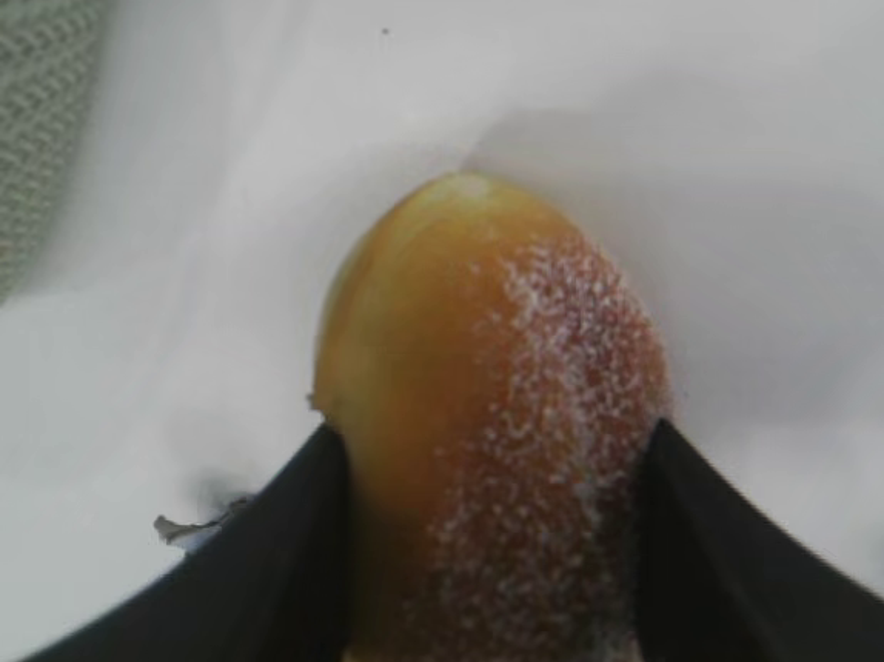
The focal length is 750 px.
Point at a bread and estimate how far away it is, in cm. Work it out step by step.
Location: (490, 376)
Endpoints: (336, 427), (652, 427)
Apparent span = 652 - 336 = 316 px
Real span ≈ 4.2 cm
Depth = focal length * real span / apparent span = 750 * 4.2 / 316 = 10.0 cm
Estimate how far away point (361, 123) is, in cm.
13.0
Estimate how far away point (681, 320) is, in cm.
13.1
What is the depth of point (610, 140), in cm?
12.2
